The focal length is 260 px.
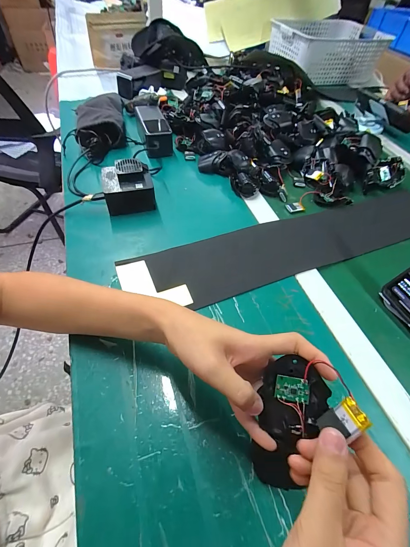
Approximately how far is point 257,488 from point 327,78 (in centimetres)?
111.4

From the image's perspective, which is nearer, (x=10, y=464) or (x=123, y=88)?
(x=10, y=464)

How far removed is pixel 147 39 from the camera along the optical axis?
72.6 centimetres

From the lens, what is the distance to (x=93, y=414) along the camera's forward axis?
25.8 cm

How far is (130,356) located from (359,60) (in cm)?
111.0

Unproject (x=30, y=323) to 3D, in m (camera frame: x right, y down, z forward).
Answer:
(-0.192, 0.055, 0.286)

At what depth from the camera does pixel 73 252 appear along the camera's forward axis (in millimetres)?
380

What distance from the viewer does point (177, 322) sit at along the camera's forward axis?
0.722ft

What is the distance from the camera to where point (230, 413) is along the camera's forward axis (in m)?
0.264

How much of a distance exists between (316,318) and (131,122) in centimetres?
61.5

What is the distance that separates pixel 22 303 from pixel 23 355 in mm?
887

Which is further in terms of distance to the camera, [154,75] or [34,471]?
[154,75]

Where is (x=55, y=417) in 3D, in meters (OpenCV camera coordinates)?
(-0.234, 0.225, 0.407)

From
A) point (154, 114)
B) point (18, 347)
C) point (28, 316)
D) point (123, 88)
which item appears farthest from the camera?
point (18, 347)

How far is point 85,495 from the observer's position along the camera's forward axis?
221 mm

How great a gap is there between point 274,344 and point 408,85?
89.0 cm

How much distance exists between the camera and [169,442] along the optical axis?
24.8cm

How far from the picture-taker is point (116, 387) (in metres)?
0.273

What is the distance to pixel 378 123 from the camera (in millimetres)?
700

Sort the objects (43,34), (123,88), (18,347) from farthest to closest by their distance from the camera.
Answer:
1. (43,34)
2. (18,347)
3. (123,88)

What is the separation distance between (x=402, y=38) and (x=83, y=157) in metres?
1.576

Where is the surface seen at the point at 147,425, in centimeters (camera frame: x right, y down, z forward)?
(-5.7, 14.9, 25.5)

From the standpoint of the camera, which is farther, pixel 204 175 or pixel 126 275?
pixel 204 175
